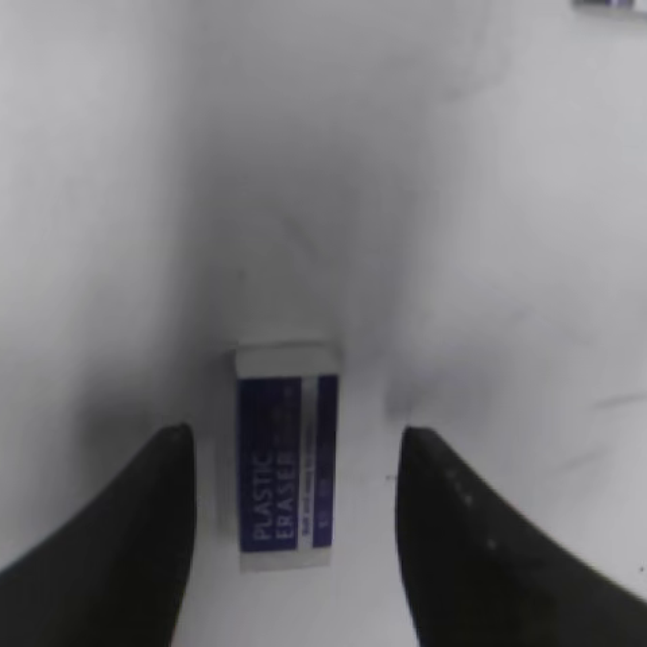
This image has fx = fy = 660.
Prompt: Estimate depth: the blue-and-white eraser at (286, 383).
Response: Somewhere near 0.123 metres.

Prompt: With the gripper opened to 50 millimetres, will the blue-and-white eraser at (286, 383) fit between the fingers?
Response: Yes.

